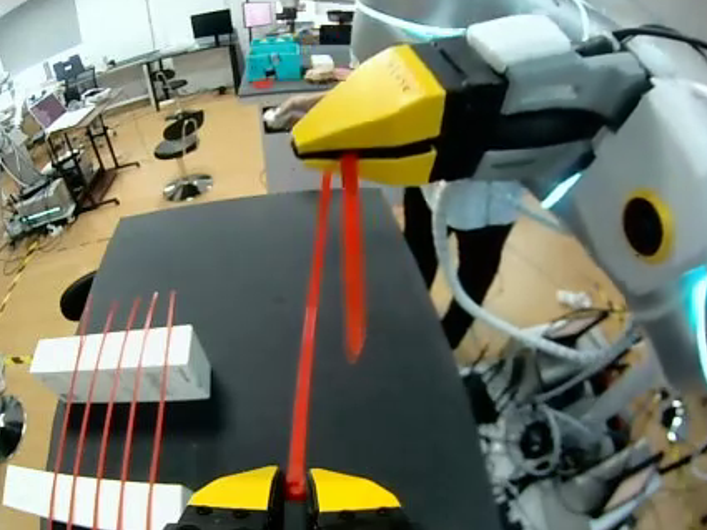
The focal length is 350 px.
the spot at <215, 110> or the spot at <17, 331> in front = spot at <17, 331>
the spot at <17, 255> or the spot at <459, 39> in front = spot at <459, 39>
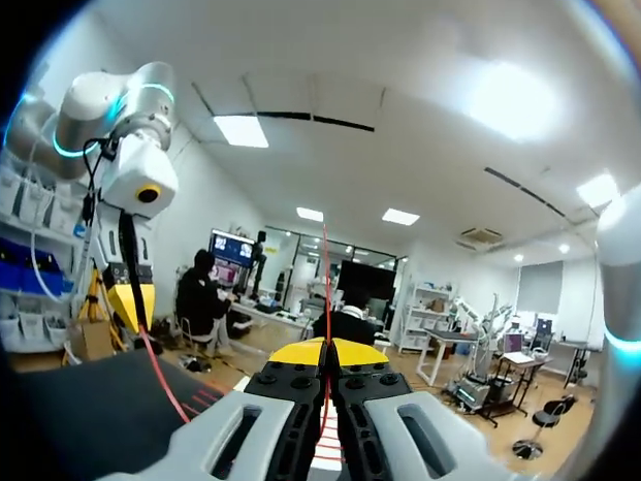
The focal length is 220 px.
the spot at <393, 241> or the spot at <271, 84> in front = spot at <271, 84>
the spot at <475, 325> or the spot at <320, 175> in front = spot at <475, 325>
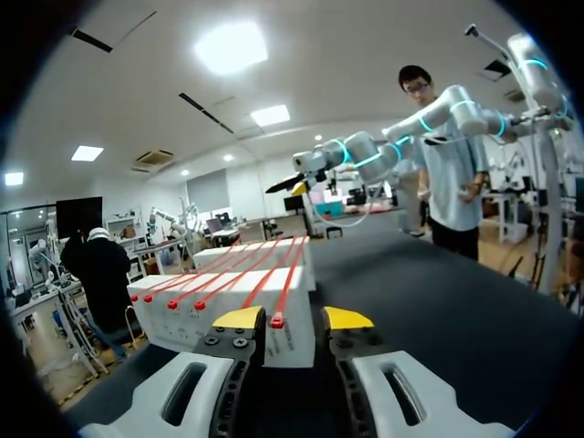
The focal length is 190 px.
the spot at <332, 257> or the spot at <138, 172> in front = spot at <332, 257>
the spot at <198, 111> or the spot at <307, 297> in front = spot at <307, 297>
